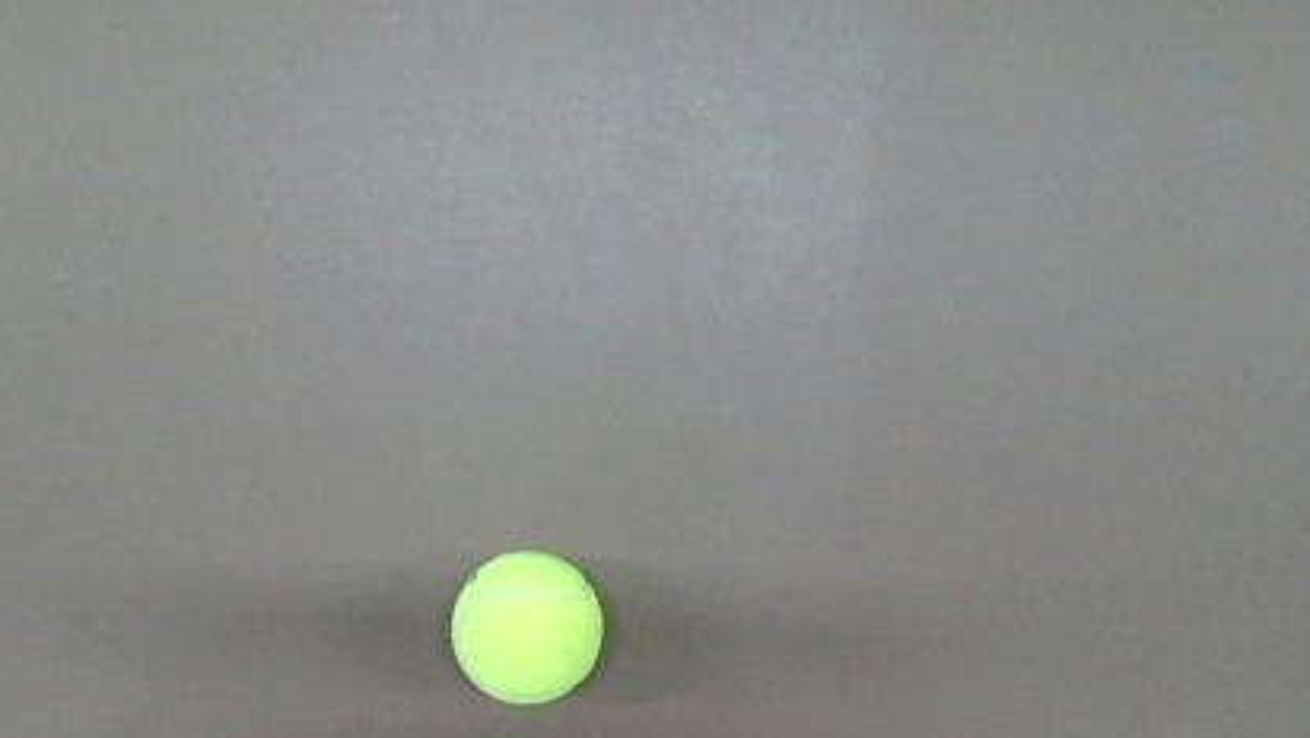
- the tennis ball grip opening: 0.057 m
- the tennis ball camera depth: 0.456 m
